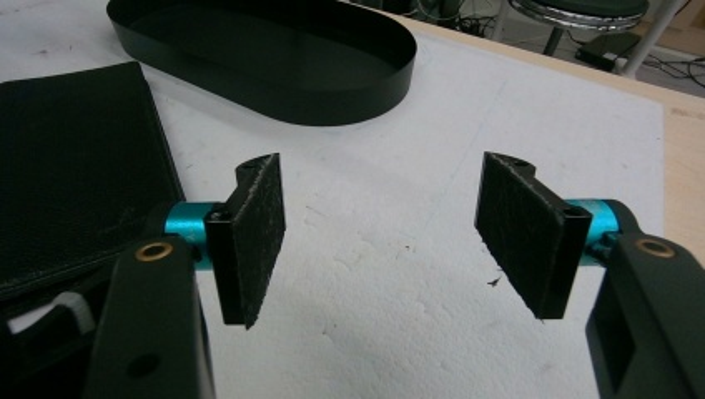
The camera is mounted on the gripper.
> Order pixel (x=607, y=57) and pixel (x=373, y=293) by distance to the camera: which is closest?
Pixel (x=373, y=293)
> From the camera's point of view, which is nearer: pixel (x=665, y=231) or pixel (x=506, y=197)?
Pixel (x=506, y=197)
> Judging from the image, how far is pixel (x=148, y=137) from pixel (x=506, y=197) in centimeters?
21.0 cm
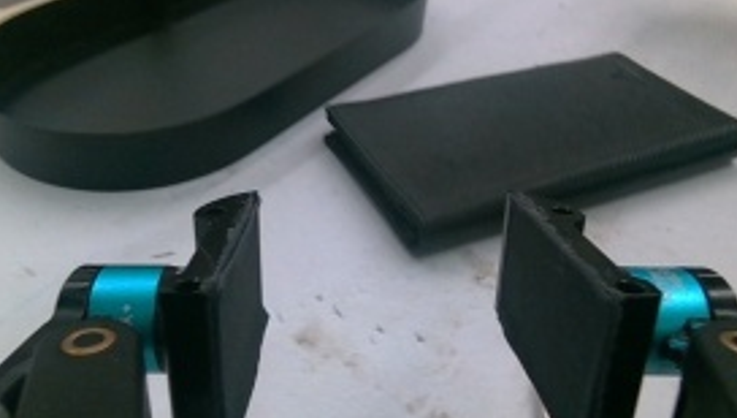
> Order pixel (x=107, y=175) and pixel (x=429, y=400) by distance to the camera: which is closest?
Pixel (x=429, y=400)
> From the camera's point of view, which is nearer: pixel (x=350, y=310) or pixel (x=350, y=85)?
Pixel (x=350, y=310)
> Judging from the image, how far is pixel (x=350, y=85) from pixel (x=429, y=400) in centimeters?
19.6 cm
